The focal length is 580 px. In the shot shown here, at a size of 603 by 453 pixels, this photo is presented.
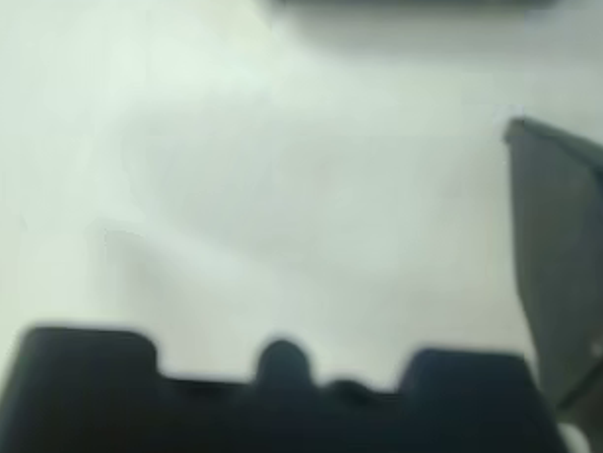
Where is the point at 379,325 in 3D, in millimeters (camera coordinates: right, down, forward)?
(15, 20, 117)

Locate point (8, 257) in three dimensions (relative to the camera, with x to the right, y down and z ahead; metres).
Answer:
(-0.070, 0.007, 0.132)

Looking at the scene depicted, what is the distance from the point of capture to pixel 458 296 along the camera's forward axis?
11.5 cm

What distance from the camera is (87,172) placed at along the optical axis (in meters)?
0.127

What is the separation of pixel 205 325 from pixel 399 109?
60 millimetres

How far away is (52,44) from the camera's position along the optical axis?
126 millimetres

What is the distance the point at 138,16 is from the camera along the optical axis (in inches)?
4.82

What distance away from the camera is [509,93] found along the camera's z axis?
0.367 ft

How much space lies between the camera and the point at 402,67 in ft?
0.376

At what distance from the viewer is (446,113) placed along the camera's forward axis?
4.48 inches

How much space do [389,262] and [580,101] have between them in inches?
1.74

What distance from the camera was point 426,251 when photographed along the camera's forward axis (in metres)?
0.115

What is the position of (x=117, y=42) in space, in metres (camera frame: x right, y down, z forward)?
(-0.040, -0.040, 0.124)

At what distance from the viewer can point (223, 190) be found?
4.80 inches
